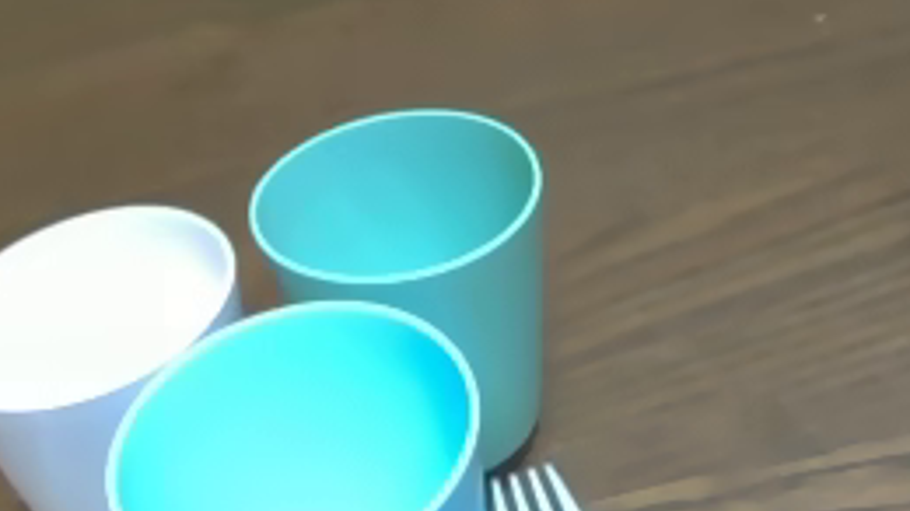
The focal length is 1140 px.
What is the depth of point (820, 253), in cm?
36.5
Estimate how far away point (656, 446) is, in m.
0.311
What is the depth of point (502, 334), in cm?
28.4
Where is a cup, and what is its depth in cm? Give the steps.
Position in the image: (75, 313)
Edges: (29, 510), (116, 207)
Size in the image = √((116 - 29)² + (510 - 207)²) = 315 px
Actual size ≈ 7.8 cm
Depth = focal length × actual size / size in the image = 1140 × 7.8 / 315 = 28.2 cm
